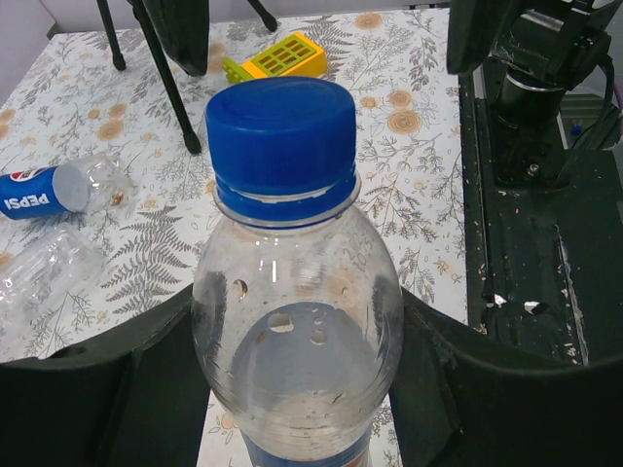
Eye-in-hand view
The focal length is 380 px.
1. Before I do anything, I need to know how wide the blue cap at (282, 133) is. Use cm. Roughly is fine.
About 3 centimetres.
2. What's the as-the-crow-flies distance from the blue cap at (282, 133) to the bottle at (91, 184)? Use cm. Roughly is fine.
I'd say 46 centimetres.
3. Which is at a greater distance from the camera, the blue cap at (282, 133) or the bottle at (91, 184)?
The bottle is the farther one.
